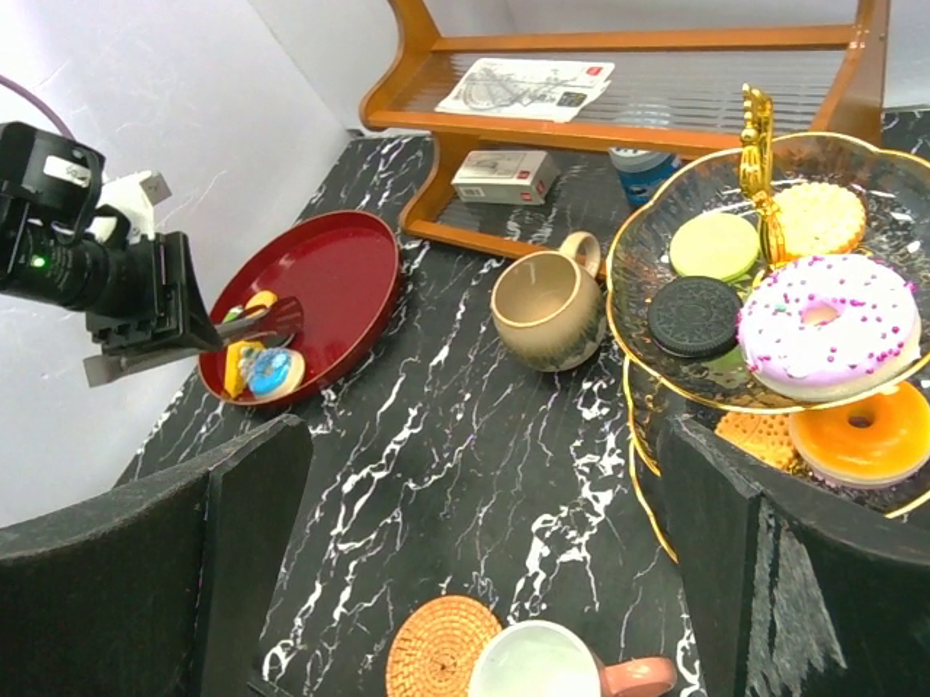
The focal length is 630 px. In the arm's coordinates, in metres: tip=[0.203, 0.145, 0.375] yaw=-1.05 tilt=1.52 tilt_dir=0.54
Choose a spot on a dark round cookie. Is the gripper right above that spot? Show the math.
Dark round cookie: at (693, 308)
Spot straight below the gripper: (718, 679)
Gap right in the picture ≈ 0.049 m, after correcting for the viewing angle (in raw pixels, the point is left of the landing spot)
Gap up in the picture ≈ 0.122 m
Picture right, in the arm's axes = (cos(yaw), sin(yaw)) = (cos(-1.05), sin(-1.05)) = (0.498, -0.867)
Picture up, in the arm's axes = (-sin(yaw), cos(yaw)) = (0.867, 0.498)
Move = gap right · picture right + gap up · picture up = 0.049 · (0.498, -0.867) + 0.122 · (0.867, 0.498) = (0.130, 0.018) m
New position = tip + move = (0.203, 0.145) + (0.130, 0.018) = (0.333, 0.163) m
Distance to move = √(0.130² + 0.018²) = 0.131 m
Lined up (within 0.02 m)? 0.131 ≥ 0.02, so no
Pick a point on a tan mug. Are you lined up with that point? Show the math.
Tan mug: at (560, 282)
Spot straight below the gripper: (718, 679)
Gap right in the picture ≈ -0.065 m
Gap up in the picture ≈ 0.322 m
Picture right, in the arm's axes = (cos(yaw), sin(yaw)) = (cos(-1.05), sin(-1.05)) = (0.498, -0.867)
Picture up, in the arm's axes = (-sin(yaw), cos(yaw)) = (0.867, 0.498)
Move = gap right · picture right + gap up · picture up = -0.065 · (0.498, -0.867) + 0.322 · (0.867, 0.498) = (0.247, 0.217) m
New position = tip + move = (0.203, 0.145) + (0.247, 0.217) = (0.450, 0.362) m
Distance to move = √(0.247² + 0.217²) = 0.329 m
Lined up (within 0.02 m)? 0.329 ≥ 0.02, so no
